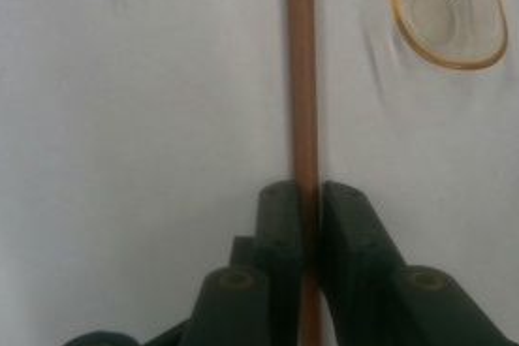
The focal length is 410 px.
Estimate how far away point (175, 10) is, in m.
0.11
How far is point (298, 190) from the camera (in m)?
0.10
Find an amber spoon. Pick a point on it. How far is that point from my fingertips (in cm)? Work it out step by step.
Where the fingertips would meet: at (304, 210), depth ≈ 11.2 cm
Amber spoon: at (446, 8), depth ≈ 10.5 cm
Forward = object depth − fingertip depth = 10.5 − 11.2 = -0.7 cm
Right of the fingertips ≈ 3.6 cm
Down from the fingertips ≈ -5.2 cm
Distance = √(forward² + right² + down²) = √((-0.7)² + 3.6² + (-5.2)²) = 6.4 cm
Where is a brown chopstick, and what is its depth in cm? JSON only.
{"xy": [303, 102], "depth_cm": 10.7}
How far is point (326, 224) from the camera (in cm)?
8.9
